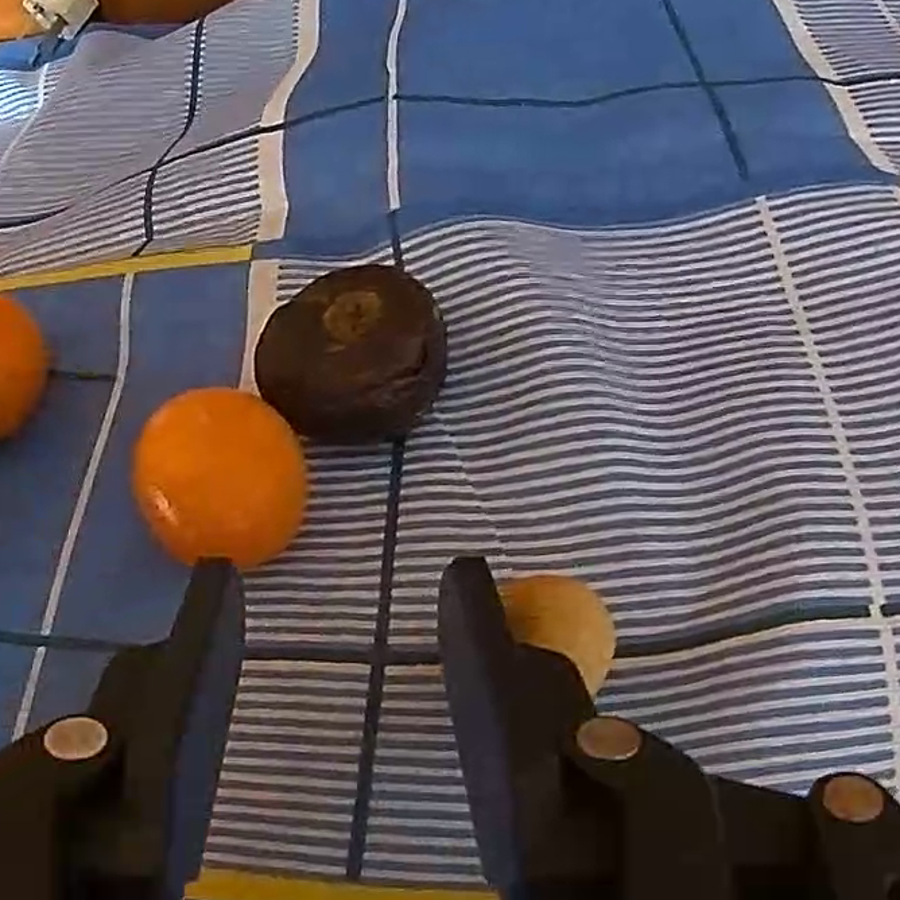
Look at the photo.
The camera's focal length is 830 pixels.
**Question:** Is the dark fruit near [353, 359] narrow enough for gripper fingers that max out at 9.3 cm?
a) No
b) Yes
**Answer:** b)

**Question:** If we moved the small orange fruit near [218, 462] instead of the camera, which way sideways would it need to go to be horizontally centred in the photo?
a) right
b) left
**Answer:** a)

